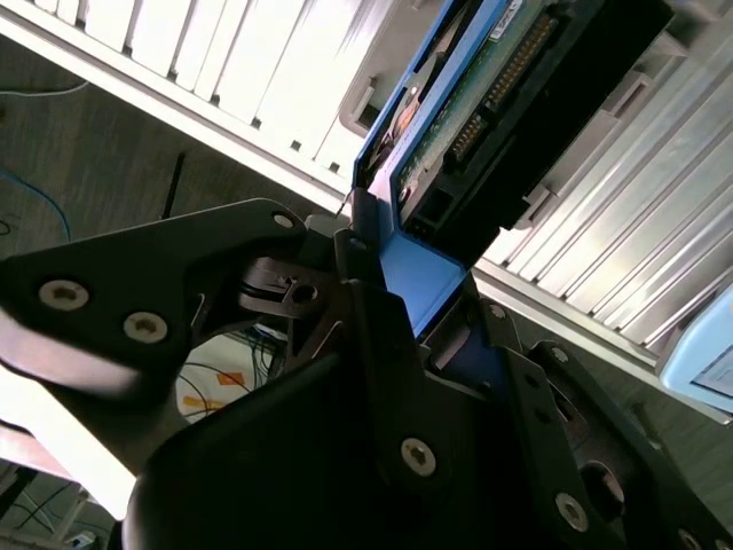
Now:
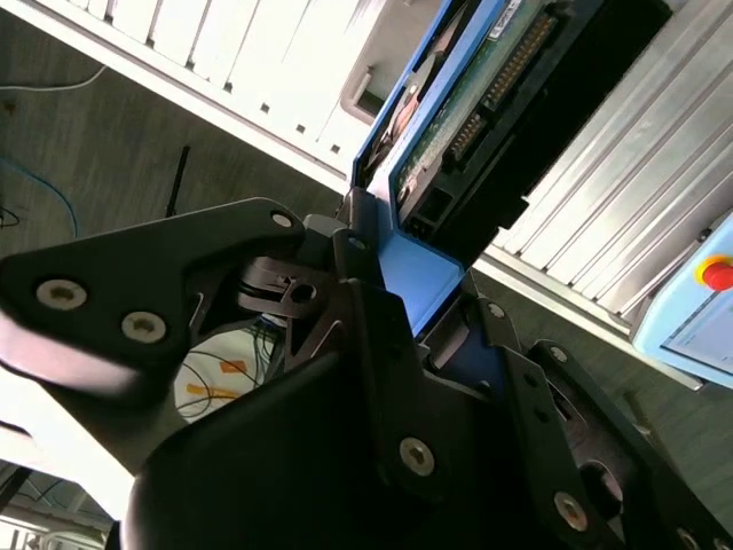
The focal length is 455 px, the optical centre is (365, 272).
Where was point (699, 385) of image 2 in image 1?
[728, 420]
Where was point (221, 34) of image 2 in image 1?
[207, 42]
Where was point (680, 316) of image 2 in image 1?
[714, 350]
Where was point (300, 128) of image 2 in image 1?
[295, 145]
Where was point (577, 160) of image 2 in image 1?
[603, 181]
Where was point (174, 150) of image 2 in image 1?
[169, 158]
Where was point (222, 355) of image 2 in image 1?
[219, 367]
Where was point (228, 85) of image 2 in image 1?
[215, 97]
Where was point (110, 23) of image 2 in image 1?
[82, 29]
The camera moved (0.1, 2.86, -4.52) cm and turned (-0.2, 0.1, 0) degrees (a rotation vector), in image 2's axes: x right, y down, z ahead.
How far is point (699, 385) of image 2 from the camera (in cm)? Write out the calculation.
Match in image 1: (728, 420)
Lens distortion: small
With the camera's turn undone = (728, 420) rotated by (0.2, -0.1, 0) degrees = (726, 418)
Parallax in y = 418 - 385 = 33 px
Pixels from centre = 418 - 272 = 146 px
Depth = (focal length × move down - pixels from centre × move ahead) / parallax = (455 × 2.86 - 146 × (-4.52)) / 33 = (1301.3 - (-659.92)) / 33 = 1961.22 / 33 = 59.4 cm
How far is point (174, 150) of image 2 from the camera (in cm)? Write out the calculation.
Match in image 1: (169, 158)
Lens distortion: small
With the camera's turn undone = (169, 158) rotated by (0.2, -0.1, 0) degrees = (168, 156)
Parallax in x = 168 - 174 = -6 px, too small to triangulate
Depth by eye ≈ 132.7 cm
